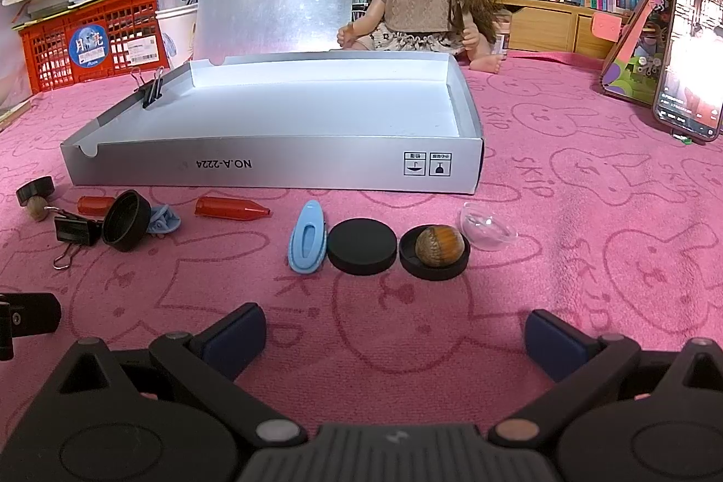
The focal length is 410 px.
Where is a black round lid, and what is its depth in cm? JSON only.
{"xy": [362, 247], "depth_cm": 19.1}
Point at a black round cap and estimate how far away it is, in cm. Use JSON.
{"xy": [126, 219], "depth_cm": 19.3}
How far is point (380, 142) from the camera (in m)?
0.223
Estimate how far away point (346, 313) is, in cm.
16.6
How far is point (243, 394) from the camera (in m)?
0.065
